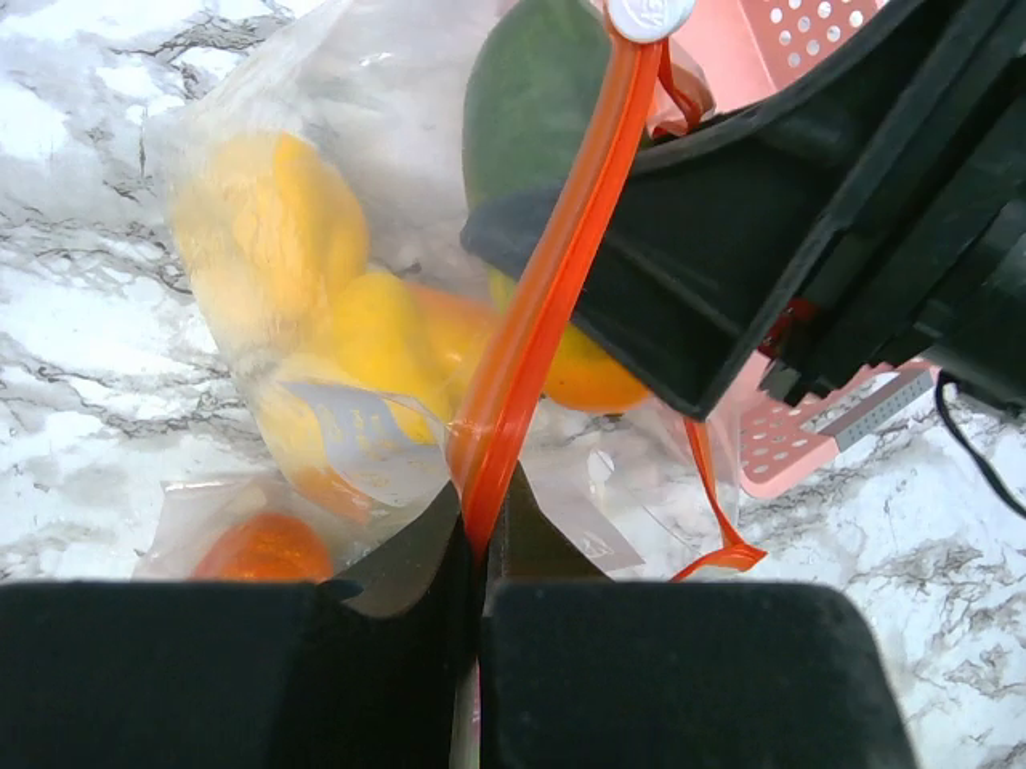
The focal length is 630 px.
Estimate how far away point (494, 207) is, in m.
0.17
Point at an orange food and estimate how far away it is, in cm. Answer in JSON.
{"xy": [273, 548], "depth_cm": 28.2}
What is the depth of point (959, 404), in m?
0.48
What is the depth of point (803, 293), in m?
0.14
